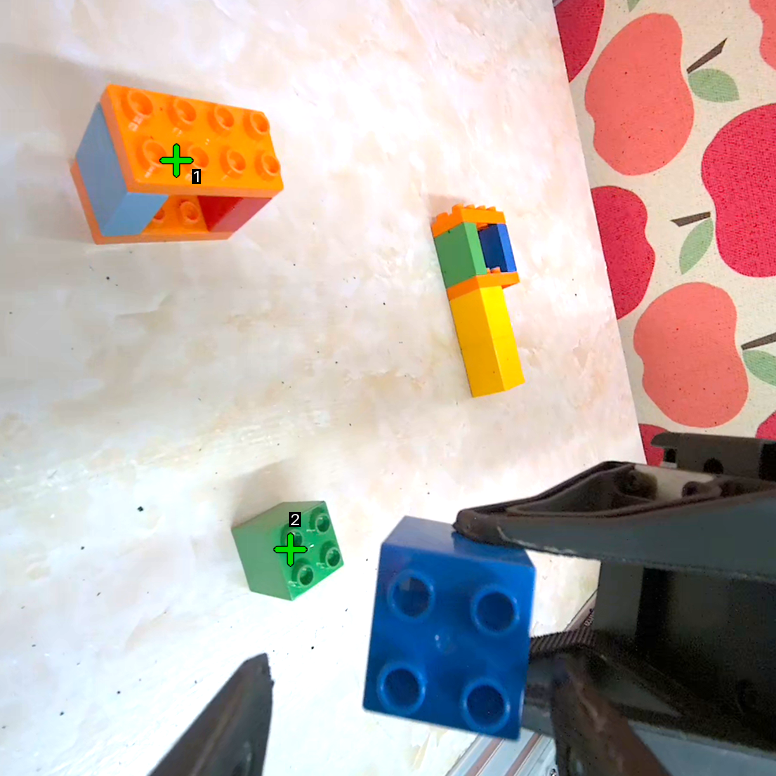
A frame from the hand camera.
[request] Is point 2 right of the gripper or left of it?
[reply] left
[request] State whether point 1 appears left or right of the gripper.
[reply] left
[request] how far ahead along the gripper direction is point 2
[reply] 9.7 cm
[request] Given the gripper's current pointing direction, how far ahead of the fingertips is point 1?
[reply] 13.6 cm
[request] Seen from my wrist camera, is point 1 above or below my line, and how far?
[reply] up 8.6 cm
